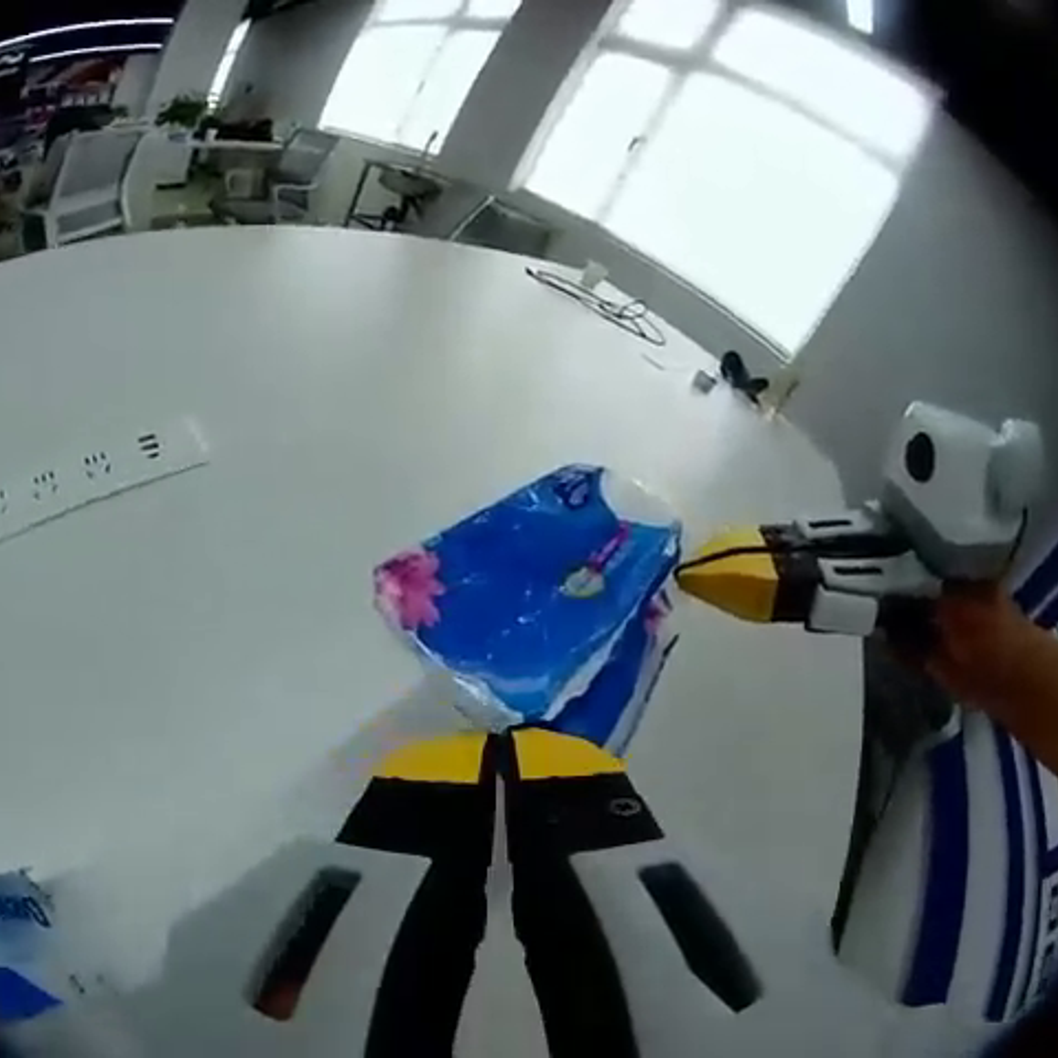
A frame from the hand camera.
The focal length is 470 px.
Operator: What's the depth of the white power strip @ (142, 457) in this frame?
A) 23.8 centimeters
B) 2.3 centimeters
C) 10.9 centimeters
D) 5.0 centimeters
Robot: A)
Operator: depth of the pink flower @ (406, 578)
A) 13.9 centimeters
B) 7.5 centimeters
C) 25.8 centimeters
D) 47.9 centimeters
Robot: A)
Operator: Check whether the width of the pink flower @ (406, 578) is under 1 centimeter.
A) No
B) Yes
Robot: A)
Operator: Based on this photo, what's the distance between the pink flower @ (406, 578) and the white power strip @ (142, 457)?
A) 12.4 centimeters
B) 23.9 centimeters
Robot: B)
